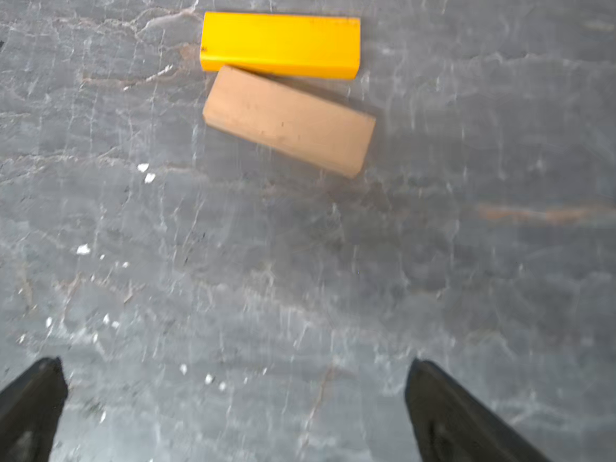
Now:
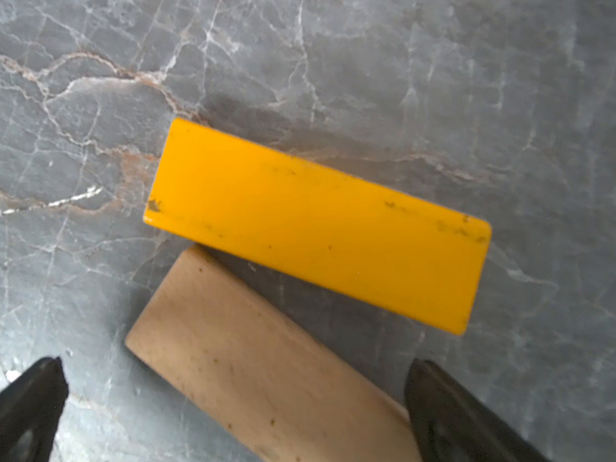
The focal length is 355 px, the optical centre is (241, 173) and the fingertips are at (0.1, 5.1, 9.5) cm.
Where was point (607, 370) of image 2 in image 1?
[442, 82]
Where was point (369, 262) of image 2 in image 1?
[309, 47]
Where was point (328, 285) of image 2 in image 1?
[292, 62]
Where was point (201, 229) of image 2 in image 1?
[228, 54]
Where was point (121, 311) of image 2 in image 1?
[193, 119]
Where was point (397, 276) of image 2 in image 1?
[323, 49]
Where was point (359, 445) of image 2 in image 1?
[326, 124]
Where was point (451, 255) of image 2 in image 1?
[345, 35]
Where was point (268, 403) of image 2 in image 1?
[278, 117]
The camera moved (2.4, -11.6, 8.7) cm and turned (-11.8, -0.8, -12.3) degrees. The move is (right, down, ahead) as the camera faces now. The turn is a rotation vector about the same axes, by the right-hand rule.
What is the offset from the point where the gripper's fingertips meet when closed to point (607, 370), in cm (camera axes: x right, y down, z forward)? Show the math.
Same point in image 1: (442, 82)
Lens distortion: small, but non-square pixels can throw off triangulation
Depth ≈ 10.3 cm
Right of the camera ≈ 10.7 cm
Down from the camera ≈ 5.3 cm
From the fingertips = (right, down, depth) - fingertips = (10.7, 5.3, 10.3) - (0.1, 5.1, 9.5) = (10.6, 0.2, 0.8) cm
If I closed now, would that point be between the fingertips? no
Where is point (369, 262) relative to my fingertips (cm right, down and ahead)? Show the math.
Same point in image 1: (309, 47)
Lens distortion: small, but non-square pixels can throw off triangulation
Depth ≈ 9.4 cm
Right of the camera = (x - centre x) * depth / focal length = (369 - 241) * 9.4 / 355 = 3.4 cm
Down from the camera = (y - centre y) * depth / focal length = (262 - 173) * 9.4 / 355 = 2.4 cm
From the fingertips = (right, down, depth) - fingertips = (3.4, 2.4, 9.4) - (0.1, 5.1, 9.5) = (3.3, -2.7, -0.1) cm
If I closed now, would that point be between the fingertips? no
